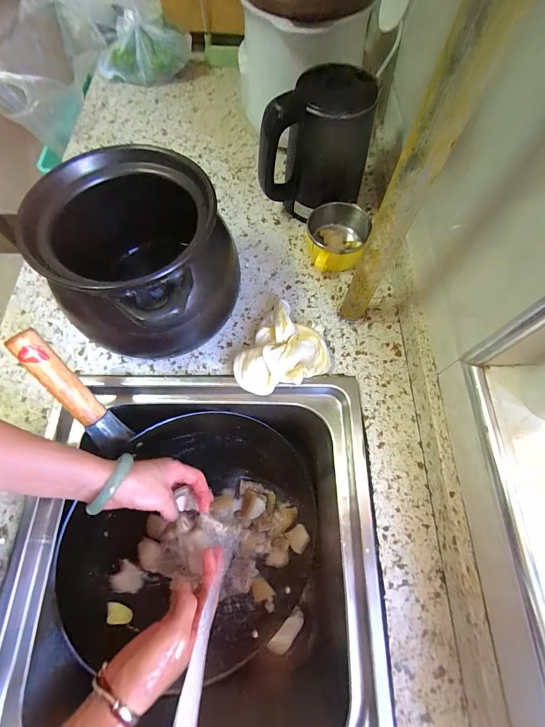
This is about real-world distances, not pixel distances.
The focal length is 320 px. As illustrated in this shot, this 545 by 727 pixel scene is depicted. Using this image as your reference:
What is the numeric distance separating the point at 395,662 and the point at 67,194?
1.992 feet

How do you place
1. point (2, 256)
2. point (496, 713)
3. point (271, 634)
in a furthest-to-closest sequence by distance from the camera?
point (2, 256), point (271, 634), point (496, 713)

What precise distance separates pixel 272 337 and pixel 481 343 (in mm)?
240

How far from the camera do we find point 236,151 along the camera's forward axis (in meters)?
0.608

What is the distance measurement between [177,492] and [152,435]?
0.083 m

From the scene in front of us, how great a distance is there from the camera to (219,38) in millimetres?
706

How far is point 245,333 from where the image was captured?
0.461 metres

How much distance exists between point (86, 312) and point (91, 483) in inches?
7.16

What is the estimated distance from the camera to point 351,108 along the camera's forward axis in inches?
15.55

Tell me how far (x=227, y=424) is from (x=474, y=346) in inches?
13.25

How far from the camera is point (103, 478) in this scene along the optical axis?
32.8 cm

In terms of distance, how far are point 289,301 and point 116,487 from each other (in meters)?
0.327

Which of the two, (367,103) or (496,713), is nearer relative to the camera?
(496,713)

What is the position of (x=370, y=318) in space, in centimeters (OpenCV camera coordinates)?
(14.3, -6.7, 47.1)

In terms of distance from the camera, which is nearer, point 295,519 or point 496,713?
point 496,713

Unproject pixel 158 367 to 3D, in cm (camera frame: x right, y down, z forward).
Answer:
(-15.7, 0.6, 44.1)

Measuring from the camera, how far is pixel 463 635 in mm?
314

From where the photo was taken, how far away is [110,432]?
39.3 cm

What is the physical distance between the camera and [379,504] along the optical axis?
14.84 inches

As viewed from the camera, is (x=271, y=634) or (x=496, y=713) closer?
(x=496, y=713)

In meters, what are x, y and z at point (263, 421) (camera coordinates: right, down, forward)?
(-0.014, 0.089, 0.489)

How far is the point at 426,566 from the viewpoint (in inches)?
13.89

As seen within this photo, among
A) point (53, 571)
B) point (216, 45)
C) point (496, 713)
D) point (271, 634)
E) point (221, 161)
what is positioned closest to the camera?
point (496, 713)
